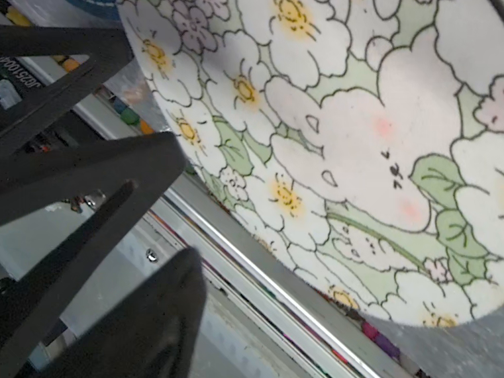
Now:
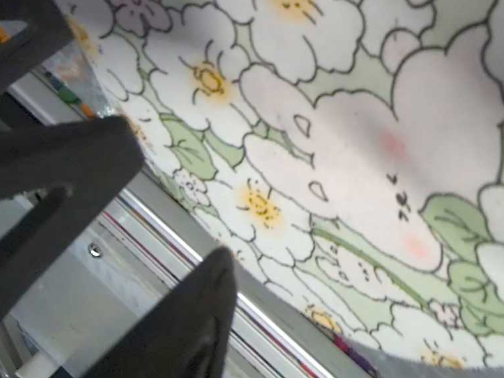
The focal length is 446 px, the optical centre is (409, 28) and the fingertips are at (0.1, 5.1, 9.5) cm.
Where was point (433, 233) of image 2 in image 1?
[421, 192]
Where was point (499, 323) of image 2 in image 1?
[478, 266]
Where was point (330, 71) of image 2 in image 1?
[330, 76]
